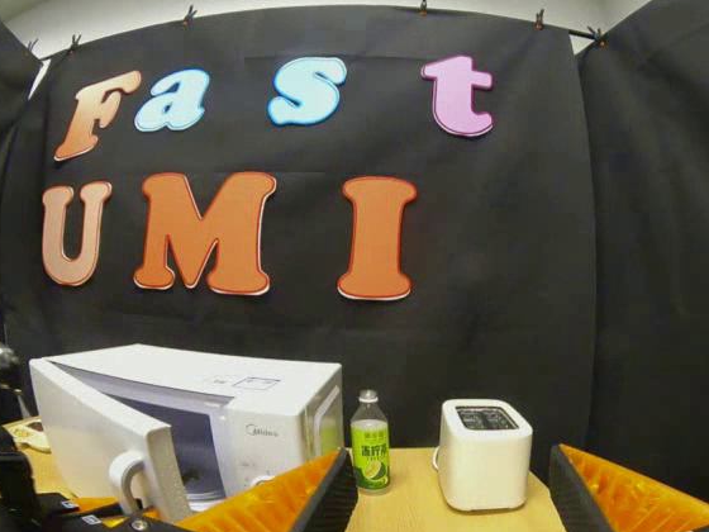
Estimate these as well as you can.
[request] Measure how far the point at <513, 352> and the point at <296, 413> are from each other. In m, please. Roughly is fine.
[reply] 0.64
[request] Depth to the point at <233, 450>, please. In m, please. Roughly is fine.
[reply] 0.39
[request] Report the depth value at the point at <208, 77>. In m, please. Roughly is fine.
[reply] 0.97
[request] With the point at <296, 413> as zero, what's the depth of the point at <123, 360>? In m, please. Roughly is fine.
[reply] 0.19
